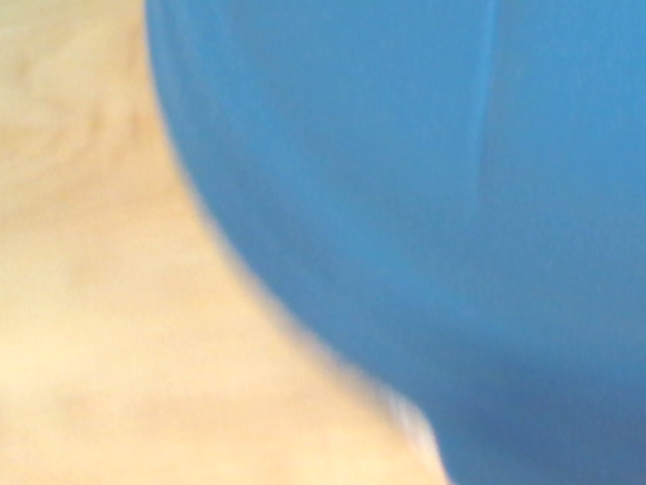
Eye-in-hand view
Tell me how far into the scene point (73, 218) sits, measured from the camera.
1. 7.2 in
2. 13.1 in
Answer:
2
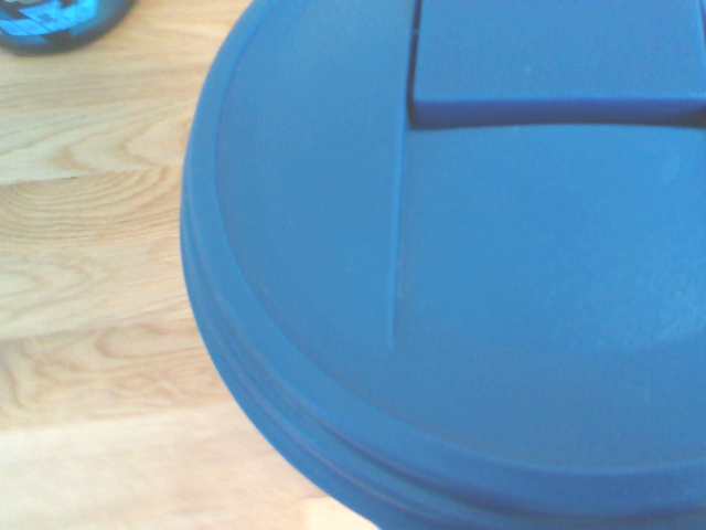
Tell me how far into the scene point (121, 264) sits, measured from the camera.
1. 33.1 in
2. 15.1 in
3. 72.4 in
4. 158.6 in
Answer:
2
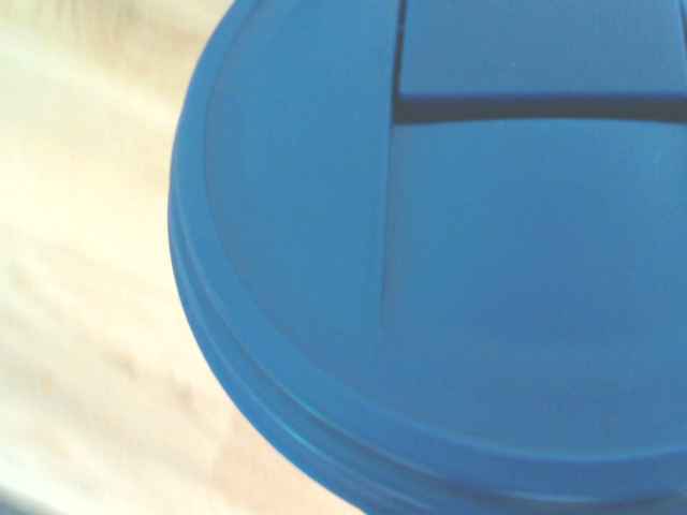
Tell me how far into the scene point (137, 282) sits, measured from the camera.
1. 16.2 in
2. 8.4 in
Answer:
1
